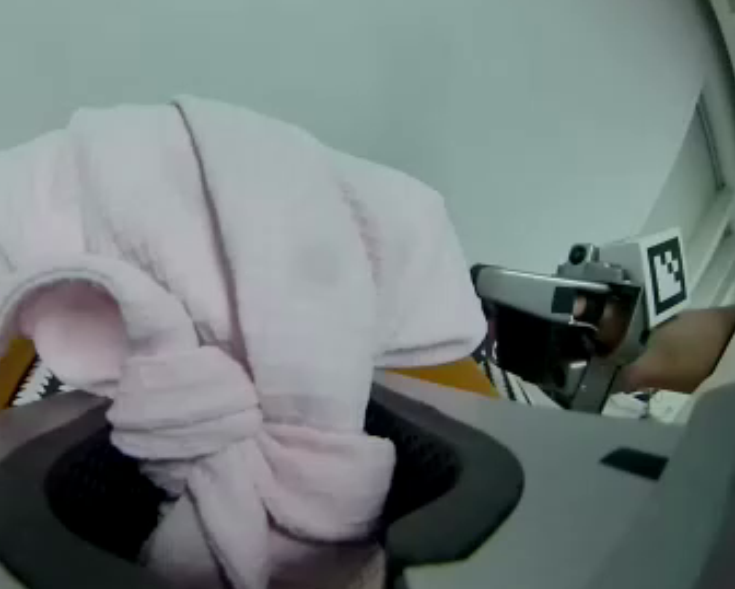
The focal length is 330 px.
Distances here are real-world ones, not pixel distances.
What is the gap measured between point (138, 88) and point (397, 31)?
731 millimetres

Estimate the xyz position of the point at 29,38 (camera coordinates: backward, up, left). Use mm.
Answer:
(-371, 636, 818)

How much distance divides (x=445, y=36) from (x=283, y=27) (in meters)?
0.48

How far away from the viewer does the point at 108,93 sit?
55.2 centimetres

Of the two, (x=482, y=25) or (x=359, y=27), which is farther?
(x=482, y=25)

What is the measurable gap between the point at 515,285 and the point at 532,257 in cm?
132.5

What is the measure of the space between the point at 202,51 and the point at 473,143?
872 mm

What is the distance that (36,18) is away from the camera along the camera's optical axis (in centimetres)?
35.2

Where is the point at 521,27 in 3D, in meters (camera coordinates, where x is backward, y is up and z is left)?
(-0.887, 0.805, -0.574)

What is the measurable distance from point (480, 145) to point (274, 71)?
70.4 cm

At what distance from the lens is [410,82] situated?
85.5 cm

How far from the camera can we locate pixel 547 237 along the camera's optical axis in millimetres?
1412

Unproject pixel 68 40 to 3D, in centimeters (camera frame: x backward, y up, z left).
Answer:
(-43.0, 62.5, 70.7)

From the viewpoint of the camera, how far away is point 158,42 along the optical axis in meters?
0.54

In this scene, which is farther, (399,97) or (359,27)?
(399,97)

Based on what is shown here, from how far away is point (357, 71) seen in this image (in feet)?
2.57

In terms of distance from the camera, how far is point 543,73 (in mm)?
1006

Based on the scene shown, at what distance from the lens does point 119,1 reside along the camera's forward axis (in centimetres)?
43.8

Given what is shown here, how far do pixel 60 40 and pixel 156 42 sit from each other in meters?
0.28

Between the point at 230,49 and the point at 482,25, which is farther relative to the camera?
the point at 482,25

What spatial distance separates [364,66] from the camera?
30.85 inches
